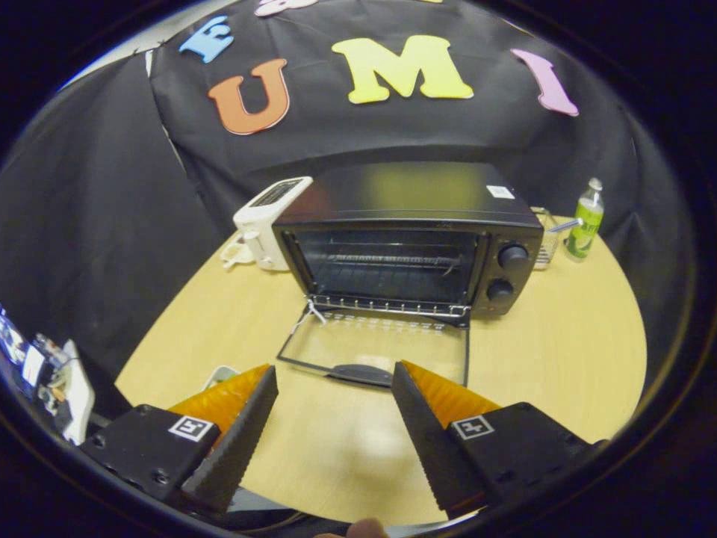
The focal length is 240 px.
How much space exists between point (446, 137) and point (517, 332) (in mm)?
575

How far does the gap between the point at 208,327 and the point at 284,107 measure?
715 millimetres

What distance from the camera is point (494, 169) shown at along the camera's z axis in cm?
32.6

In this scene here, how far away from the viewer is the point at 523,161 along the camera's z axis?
51.2 cm

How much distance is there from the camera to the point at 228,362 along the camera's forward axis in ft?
1.080

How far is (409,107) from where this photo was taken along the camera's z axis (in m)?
0.499

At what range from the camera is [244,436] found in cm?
6.8

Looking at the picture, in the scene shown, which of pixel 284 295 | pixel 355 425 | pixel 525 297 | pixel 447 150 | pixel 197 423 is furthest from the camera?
pixel 447 150

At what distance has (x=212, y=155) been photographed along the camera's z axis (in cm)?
64.7

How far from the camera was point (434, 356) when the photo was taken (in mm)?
294

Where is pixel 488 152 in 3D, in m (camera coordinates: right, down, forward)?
(0.380, -0.377, 0.530)

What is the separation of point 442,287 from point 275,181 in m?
0.644

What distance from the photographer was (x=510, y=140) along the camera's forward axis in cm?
48.2

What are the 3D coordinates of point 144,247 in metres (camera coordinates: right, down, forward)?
(-0.791, -0.098, 0.624)

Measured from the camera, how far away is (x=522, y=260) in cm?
21.8

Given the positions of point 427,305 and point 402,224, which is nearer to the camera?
point 402,224

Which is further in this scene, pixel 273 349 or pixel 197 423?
pixel 273 349

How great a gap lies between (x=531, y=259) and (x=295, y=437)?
1.222ft

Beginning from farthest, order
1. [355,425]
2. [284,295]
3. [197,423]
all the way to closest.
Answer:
[284,295]
[355,425]
[197,423]

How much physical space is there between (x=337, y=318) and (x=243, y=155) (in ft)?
2.278

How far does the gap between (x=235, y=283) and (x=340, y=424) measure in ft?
1.381

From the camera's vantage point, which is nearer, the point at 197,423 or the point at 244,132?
the point at 197,423

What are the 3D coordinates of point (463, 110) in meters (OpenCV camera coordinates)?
(0.302, -0.495, 0.466)
